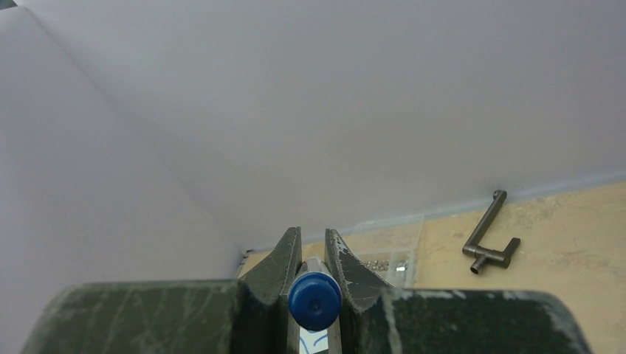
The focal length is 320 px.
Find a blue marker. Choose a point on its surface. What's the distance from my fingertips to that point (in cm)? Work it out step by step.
Where the fingertips would meet: pixel (314, 238), depth ≈ 14.8 cm
Blue marker: pixel (314, 299), depth ≈ 7.6 cm
Forward = object depth - fingertip depth = 7.6 - 14.8 = -7.2 cm
Right of the fingertips ≈ 0.1 cm
Down from the fingertips ≈ 0.2 cm
Straight-line distance = sqrt(forward^2 + right^2 + down^2) = sqrt((-7.2)^2 + 0.1^2 + 0.2^2) = 7.2 cm
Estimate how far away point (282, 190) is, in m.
0.941
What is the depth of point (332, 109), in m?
0.743
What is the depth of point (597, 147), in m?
0.639
